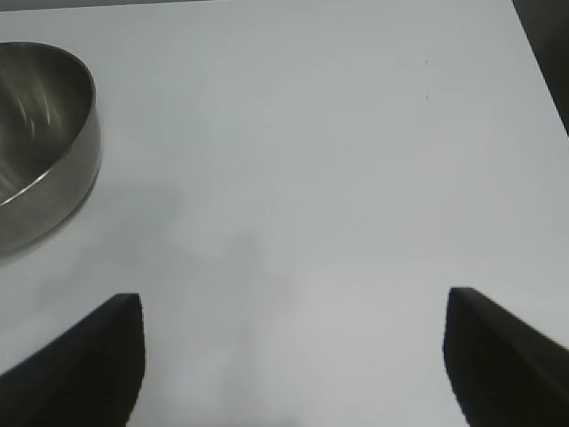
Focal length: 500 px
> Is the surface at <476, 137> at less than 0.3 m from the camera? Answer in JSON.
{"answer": false}
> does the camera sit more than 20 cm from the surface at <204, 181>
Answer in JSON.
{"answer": true}
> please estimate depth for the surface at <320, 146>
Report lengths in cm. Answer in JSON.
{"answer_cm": 46.3}
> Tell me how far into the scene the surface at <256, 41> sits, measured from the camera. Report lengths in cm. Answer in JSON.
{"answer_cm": 57.4}
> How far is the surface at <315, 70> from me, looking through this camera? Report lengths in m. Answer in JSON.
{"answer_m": 0.535}
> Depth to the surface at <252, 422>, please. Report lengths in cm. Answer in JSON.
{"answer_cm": 31.4}
